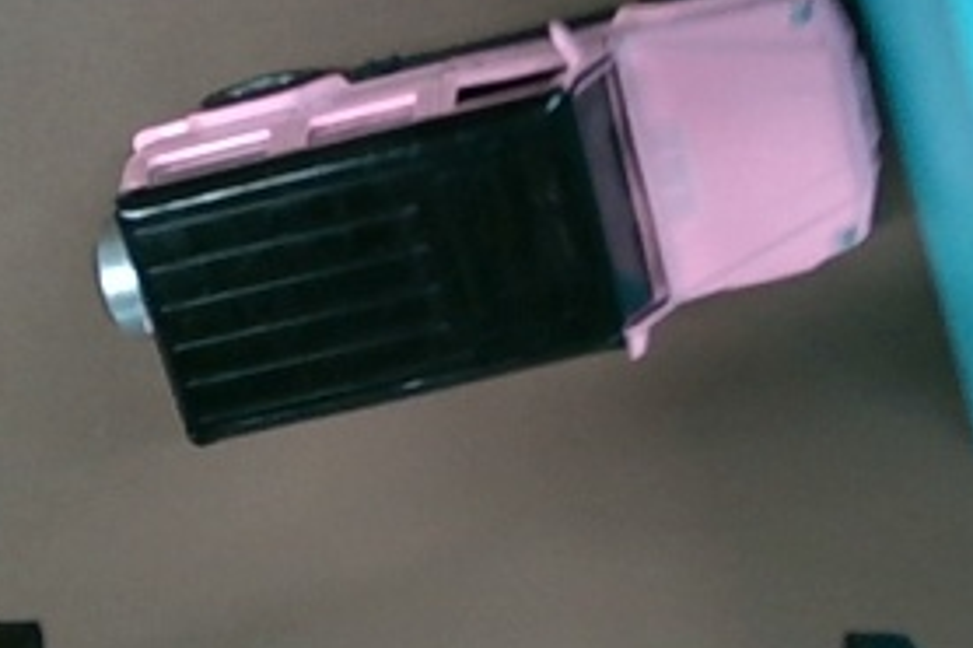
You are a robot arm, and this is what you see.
So how long's the pink jeep toy located at 383,229? Report lengths in inches.
Answer:
5.1 inches
Would the pink jeep toy located at 383,229 go between two walls 1.1 inches apart?
Answer:
no
Estimate depth: the pink jeep toy located at 383,229. Report lengths in inches.
Answer:
8.0 inches
